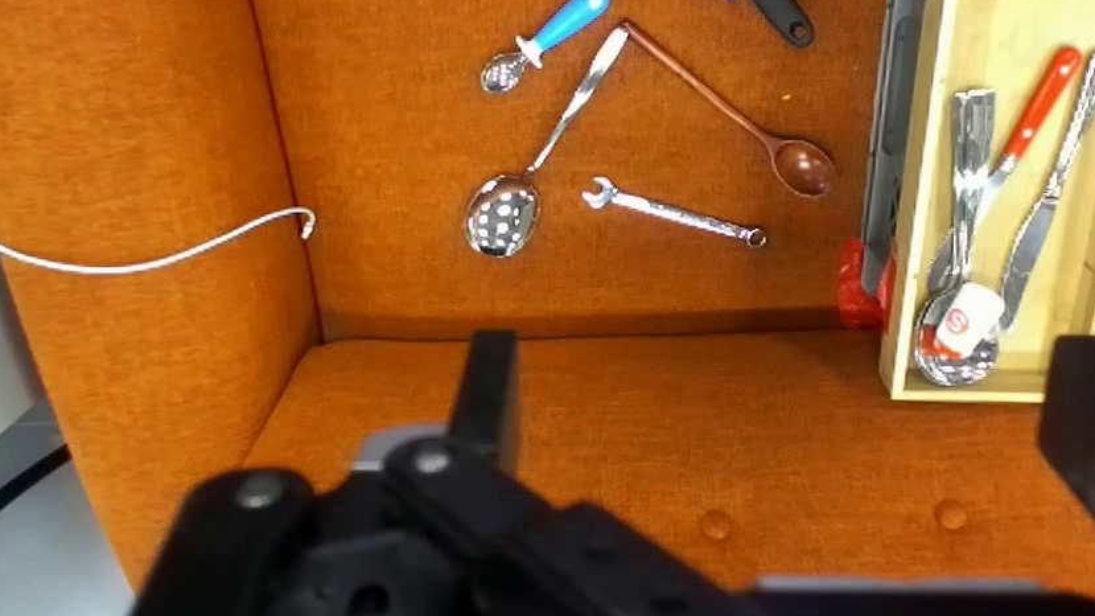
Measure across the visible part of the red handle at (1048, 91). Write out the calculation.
True size: about 7.8 cm
Endpoints: (1012, 158), (1073, 48)
Size in pixels = sqrt((1073 - 1012)^2 + (158 - 48)^2) = 126 px
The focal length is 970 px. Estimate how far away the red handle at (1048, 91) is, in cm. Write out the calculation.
Distance from the camera = focal length * true size / size in pixels = 970 * 7.8 / 126 = 60.0 cm
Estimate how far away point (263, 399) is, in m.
0.843
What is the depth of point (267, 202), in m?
0.829
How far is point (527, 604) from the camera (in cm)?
9.1
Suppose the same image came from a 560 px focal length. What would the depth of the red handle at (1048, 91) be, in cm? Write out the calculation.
Distance from the camera = focal length * true size / size in pixels = 560 * 7.8 / 126 = 34.7 cm
